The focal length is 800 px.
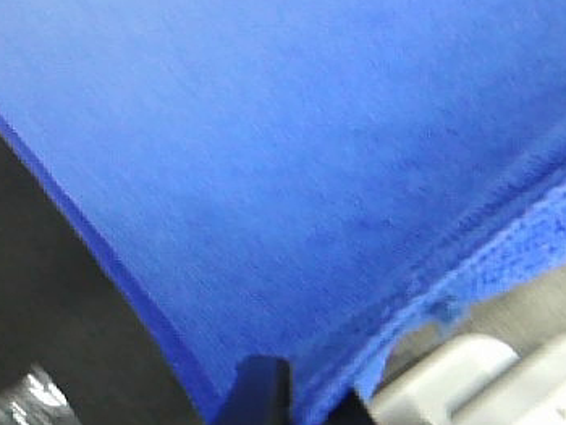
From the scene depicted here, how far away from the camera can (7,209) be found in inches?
15.74

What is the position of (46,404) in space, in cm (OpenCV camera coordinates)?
(-11.4, 9.3, 38.8)

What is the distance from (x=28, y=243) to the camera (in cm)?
39.9

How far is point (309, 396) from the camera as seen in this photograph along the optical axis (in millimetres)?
102

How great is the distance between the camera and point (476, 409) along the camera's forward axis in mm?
638

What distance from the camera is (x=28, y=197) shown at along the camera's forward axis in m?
0.403

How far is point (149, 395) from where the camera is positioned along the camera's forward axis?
40.2 cm

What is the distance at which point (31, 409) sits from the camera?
1.267ft

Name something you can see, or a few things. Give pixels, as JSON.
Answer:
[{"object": "towel", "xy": [338, 96]}]

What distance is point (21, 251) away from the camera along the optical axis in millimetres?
398

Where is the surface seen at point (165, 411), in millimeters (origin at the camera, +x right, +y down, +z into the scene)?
(-59, 100, 402)
